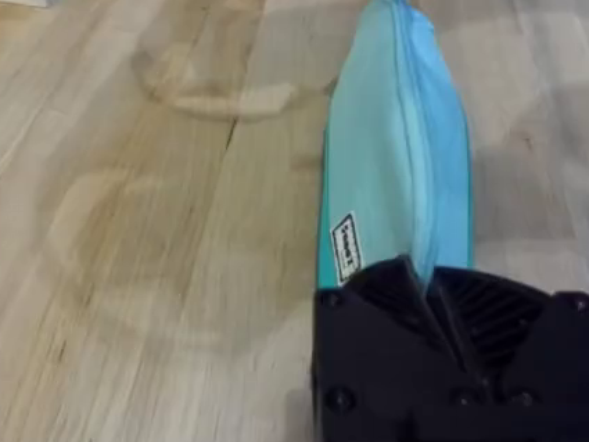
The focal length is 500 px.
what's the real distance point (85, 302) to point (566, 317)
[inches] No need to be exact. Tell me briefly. 9 in or so.
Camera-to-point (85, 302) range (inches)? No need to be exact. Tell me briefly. Close to 11 in.
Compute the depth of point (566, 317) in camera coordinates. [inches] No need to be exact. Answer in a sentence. It's about 5 in away.
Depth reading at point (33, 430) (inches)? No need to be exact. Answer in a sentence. That's 9 in.
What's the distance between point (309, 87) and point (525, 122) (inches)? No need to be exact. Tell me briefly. Estimated: 6 in.
